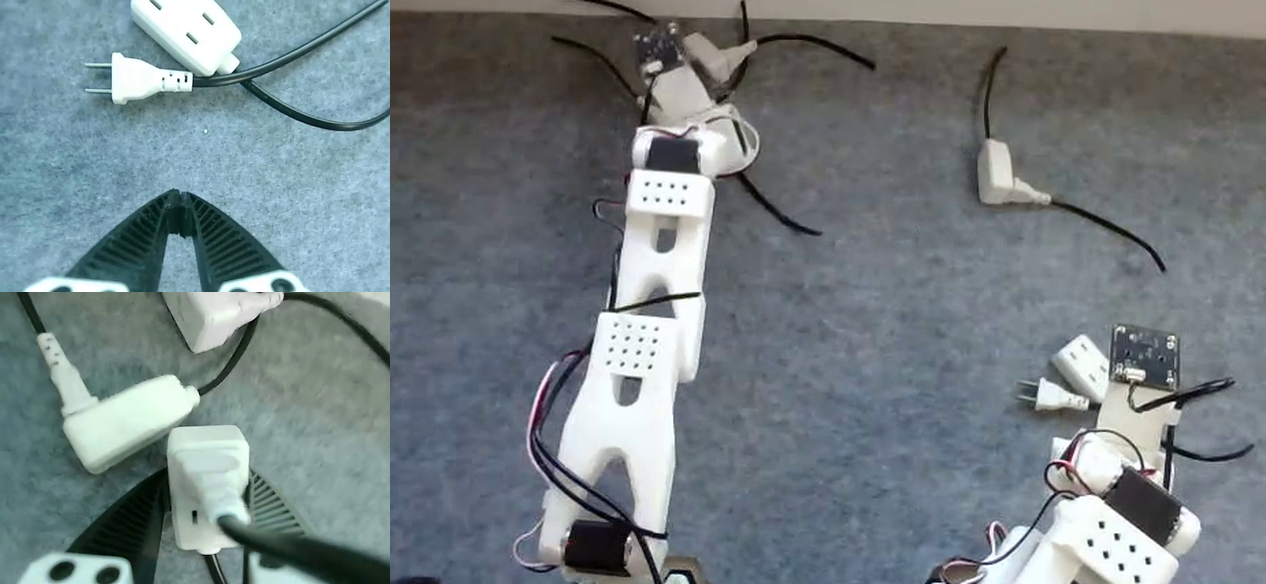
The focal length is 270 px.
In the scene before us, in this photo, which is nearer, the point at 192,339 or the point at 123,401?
the point at 123,401

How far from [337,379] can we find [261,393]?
0.055m

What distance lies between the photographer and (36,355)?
0.131 metres

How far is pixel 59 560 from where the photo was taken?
7.4 centimetres

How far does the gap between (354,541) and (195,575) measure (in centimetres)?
8.8

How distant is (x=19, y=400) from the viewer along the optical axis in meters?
0.124

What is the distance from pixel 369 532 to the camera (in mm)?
151

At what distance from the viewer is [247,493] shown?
4.18 inches

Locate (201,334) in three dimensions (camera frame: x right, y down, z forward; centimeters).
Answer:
(0.3, -5.2, 13.9)

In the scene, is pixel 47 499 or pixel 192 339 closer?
pixel 47 499

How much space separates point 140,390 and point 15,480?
6.5 centimetres

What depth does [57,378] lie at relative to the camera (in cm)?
11.0

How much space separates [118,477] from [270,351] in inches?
4.49

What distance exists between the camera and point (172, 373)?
14.7 centimetres

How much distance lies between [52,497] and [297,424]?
0.130m

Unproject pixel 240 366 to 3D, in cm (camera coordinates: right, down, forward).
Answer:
(2.6, -4.1, 15.8)

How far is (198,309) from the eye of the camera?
0.433 ft

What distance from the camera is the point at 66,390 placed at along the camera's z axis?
10.7cm

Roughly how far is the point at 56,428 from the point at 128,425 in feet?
0.138

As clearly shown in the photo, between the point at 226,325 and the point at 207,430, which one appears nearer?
the point at 207,430

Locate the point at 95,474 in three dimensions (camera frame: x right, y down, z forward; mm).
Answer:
(-45, 16, 125)
